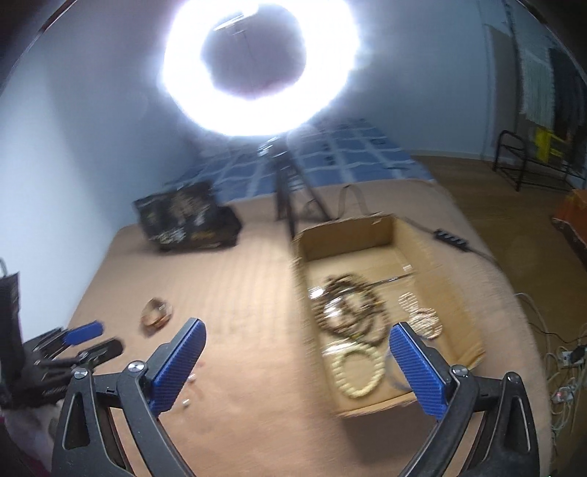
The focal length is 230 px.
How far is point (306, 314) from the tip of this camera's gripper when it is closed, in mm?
124

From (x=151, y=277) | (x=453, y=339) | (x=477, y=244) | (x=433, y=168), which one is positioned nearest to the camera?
(x=453, y=339)

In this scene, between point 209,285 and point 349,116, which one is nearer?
point 209,285

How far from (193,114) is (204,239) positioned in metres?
0.244

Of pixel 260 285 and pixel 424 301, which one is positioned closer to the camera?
pixel 424 301

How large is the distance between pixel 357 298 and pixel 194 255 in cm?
33.9

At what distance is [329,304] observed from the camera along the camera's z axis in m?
0.302

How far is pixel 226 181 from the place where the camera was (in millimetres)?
734

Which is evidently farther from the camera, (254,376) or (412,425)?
(254,376)

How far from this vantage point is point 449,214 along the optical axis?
1.340ft

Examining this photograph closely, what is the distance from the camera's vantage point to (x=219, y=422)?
0.671ft

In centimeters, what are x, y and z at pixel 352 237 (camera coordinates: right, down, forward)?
(9.0, -2.7, 35.3)

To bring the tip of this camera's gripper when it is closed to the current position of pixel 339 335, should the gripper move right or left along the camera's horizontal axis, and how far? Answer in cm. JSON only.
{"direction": "right", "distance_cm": 5.3}

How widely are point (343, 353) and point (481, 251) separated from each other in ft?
1.074

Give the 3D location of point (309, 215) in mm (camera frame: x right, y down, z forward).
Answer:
(30, -84, 476)

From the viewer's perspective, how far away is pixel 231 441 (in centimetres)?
18.7

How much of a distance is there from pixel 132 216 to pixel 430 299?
2.938ft

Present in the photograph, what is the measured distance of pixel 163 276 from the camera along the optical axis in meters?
0.417

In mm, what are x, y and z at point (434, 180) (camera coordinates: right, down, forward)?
(391, -210, 525)

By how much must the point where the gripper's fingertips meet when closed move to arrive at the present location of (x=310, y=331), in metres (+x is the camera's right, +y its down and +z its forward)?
(0.015, 0.046, 0.106)

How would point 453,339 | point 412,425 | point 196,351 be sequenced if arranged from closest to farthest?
point 196,351 < point 412,425 < point 453,339

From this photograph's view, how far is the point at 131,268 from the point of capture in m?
0.455

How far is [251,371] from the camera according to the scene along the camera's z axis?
253 millimetres

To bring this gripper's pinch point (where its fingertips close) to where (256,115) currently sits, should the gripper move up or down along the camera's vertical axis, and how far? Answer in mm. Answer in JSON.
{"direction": "up", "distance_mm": 240}

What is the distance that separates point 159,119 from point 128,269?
751mm

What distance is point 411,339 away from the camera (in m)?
0.089

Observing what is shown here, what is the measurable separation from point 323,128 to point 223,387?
112.1 centimetres
